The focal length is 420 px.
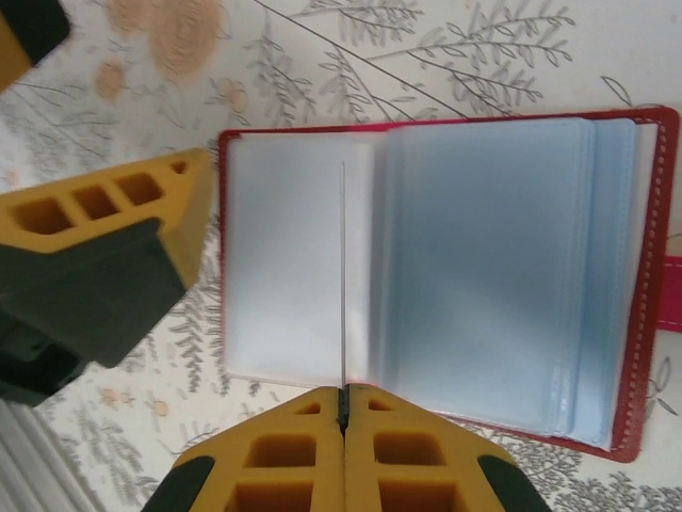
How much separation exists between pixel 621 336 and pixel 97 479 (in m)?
0.284

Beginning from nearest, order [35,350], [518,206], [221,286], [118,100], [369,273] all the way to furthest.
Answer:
[35,350] → [518,206] → [369,273] → [221,286] → [118,100]

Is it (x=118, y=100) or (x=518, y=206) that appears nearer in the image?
(x=518, y=206)

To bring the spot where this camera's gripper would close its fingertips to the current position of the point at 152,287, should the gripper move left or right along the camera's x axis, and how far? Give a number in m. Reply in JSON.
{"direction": "left", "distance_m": 0.053}

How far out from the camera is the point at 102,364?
0.413 feet

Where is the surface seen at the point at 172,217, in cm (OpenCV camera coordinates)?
(-4.4, -1.0, 10.7)

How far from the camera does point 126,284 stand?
0.348ft

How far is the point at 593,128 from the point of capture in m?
0.121

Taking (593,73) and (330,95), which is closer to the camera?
(593,73)

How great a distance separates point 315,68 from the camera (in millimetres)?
166

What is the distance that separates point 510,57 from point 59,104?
9.48 inches

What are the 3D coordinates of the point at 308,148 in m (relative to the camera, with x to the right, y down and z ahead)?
(-0.013, -0.041, 0.162)

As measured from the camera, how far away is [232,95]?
18.5 cm

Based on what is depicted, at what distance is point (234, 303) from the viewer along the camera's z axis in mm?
183

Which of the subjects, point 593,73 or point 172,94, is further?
point 172,94

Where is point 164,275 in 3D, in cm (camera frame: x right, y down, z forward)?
(-4.9, 0.6, 11.6)

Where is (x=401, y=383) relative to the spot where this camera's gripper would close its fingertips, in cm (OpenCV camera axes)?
(2.1, 1.2, 5.9)

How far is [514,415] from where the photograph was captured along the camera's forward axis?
136 millimetres

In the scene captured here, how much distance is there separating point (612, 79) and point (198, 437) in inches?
8.91

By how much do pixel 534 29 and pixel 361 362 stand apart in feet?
0.415

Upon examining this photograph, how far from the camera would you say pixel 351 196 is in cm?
15.5

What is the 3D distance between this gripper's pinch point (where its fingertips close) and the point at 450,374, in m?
0.063

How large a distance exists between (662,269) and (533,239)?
35mm

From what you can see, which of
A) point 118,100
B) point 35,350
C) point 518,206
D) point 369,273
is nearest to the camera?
point 35,350

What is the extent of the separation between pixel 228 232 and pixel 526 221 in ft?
0.396

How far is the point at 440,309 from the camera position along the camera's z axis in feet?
0.471

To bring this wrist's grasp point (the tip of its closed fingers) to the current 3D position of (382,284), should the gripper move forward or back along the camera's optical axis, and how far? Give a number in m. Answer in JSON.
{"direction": "forward", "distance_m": 0.059}
